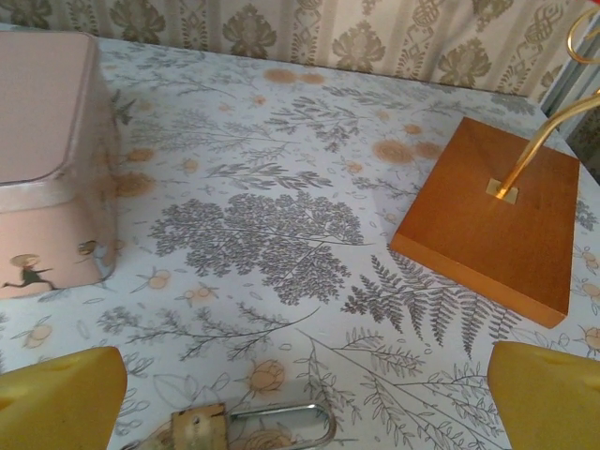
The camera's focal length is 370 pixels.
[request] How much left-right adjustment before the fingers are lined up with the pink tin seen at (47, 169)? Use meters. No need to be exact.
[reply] 0.12 left
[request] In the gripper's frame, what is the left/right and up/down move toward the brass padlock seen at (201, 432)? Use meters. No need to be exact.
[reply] 0.05 left and 0.09 down
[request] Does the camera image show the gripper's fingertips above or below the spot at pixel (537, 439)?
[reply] above
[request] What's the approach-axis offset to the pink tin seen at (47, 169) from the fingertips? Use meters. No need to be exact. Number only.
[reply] 0.10
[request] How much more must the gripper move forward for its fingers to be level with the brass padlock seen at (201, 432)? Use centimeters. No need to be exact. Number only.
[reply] 4
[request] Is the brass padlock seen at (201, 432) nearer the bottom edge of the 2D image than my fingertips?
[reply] yes
